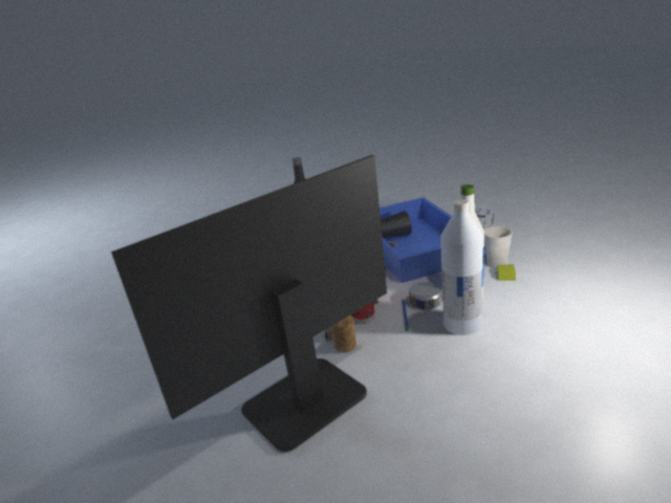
Give me the depth of the cup at (x=396, y=225).
A. 62.9 inches
B. 35.7 inches
A. 62.9 inches
i need the depth for the can at (x=426, y=296)
A. 71.2 inches
B. 49.3 inches
C. 148.0 inches
D. 102.6 inches
B. 49.3 inches
Is the spot at (x=484, y=293) or is the spot at (x=61, y=452) the farther one from the camera?
A. the spot at (x=484, y=293)
B. the spot at (x=61, y=452)
A. the spot at (x=484, y=293)
